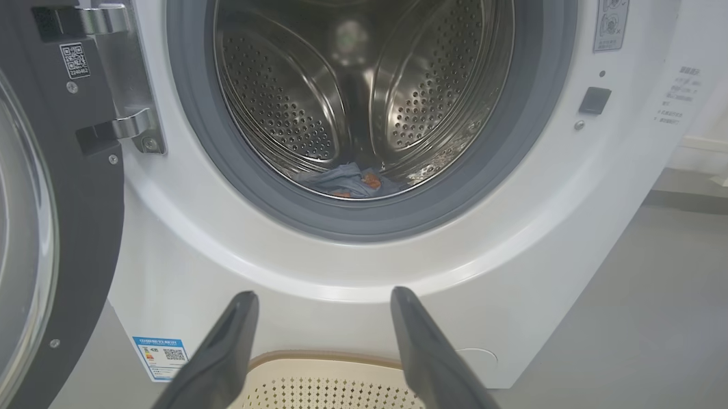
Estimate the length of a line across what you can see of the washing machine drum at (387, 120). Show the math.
Real size: about 31.6 cm
Edge pixels: (189, 120), (546, 120)
Size in the image = 546 - 189 = 357 px
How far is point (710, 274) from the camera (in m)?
0.848
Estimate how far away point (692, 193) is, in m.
1.162
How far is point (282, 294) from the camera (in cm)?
40.3
